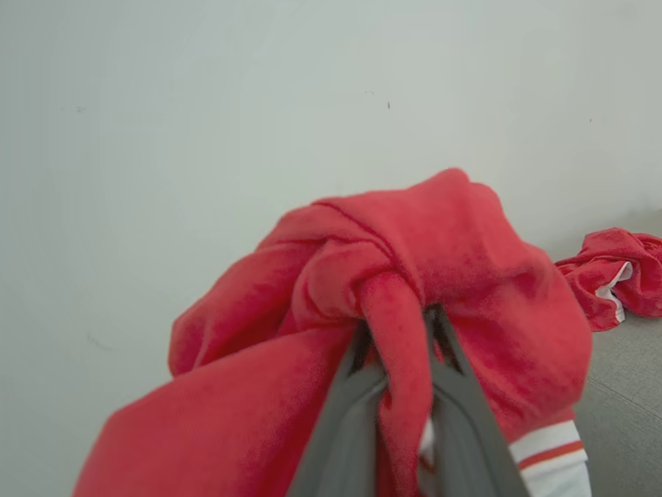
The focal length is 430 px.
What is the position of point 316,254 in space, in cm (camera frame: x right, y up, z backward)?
(-0.3, -0.1, -9.9)

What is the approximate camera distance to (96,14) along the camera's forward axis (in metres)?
0.416

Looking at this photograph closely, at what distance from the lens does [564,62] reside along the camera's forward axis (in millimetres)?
756

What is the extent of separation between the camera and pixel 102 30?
0.421 m

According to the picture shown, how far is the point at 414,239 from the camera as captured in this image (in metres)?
0.091

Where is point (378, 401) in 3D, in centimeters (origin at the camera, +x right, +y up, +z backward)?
(0.9, -2.8, -7.4)

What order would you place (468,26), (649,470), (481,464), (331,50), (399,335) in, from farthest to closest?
(468,26), (331,50), (649,470), (399,335), (481,464)

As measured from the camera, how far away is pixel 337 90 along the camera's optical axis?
553mm

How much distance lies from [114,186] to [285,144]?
192 mm

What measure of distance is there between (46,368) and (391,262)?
0.516m

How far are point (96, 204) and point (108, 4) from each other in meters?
0.183

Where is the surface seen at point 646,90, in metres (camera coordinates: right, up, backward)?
(0.761, 0.388, -0.941)

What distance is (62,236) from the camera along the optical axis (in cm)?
45.3

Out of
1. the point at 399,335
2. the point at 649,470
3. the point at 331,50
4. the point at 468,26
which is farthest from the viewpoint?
the point at 468,26

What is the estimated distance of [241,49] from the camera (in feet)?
1.589

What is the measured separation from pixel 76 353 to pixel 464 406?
525 mm

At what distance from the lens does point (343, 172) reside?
1.951 ft

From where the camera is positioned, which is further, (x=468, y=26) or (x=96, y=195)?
(x=468, y=26)

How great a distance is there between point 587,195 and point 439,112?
54.1cm

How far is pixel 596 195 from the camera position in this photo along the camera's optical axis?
0.969 meters

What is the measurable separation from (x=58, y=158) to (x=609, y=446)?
24.97 inches

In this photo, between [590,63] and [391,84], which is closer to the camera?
[391,84]
